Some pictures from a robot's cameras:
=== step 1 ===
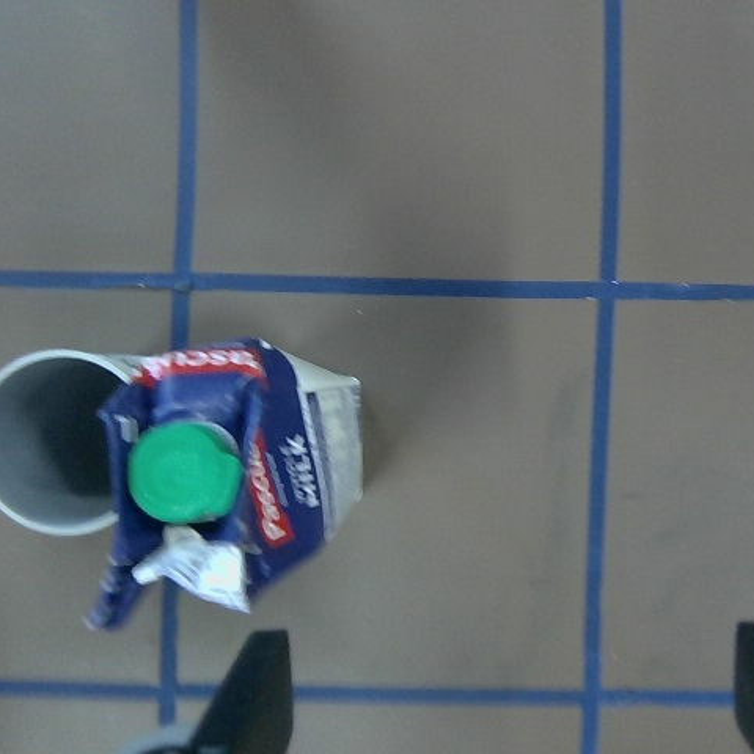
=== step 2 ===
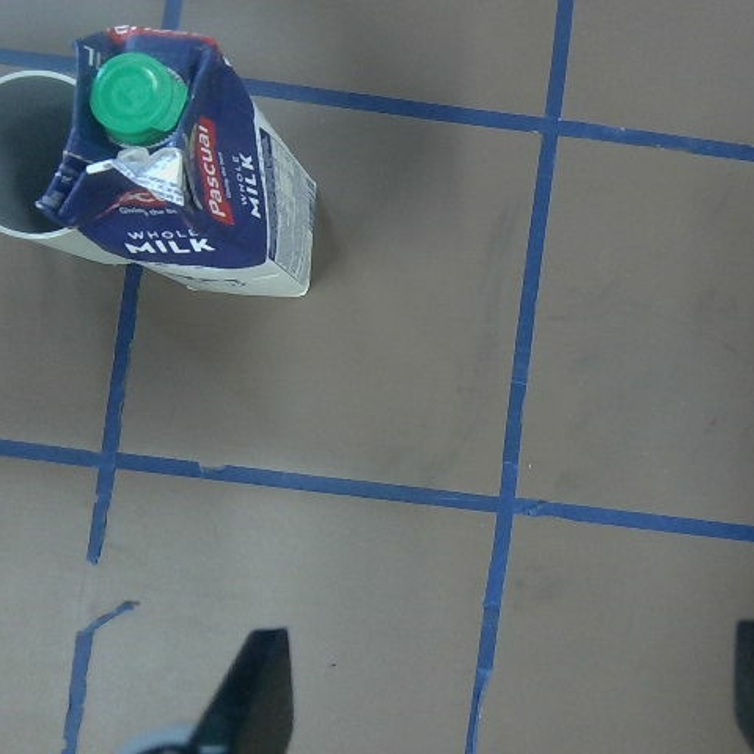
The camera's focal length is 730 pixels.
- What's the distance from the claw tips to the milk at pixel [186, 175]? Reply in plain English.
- About 0.198 m.
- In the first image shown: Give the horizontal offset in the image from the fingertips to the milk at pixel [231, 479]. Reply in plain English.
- Roughly 0.081 m to the left.
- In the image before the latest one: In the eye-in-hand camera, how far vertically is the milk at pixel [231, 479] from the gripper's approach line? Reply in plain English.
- About 0.021 m up.
